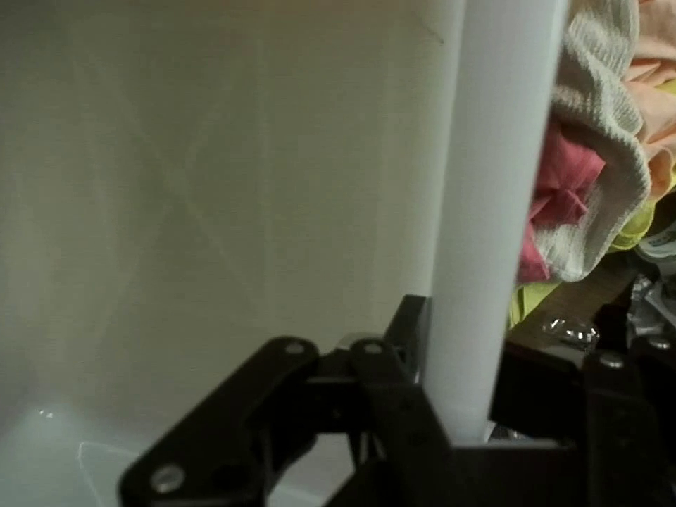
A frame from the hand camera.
1. Answer this for the image: the spot at 568,126 closer to the camera than the spot at 601,277?
Yes
2. Answer this for the image: the spot at 669,120 closer to the camera than the spot at 640,482?
No
3. Answer this for the image: the spot at 486,456 closer to the camera than the spot at 398,286?
Yes
4. how far between the spot at 486,456 and the spot at 669,120
46.9 cm
5. Could you estimate how far the spot at 183,439 is from the camera?
9.2 cm
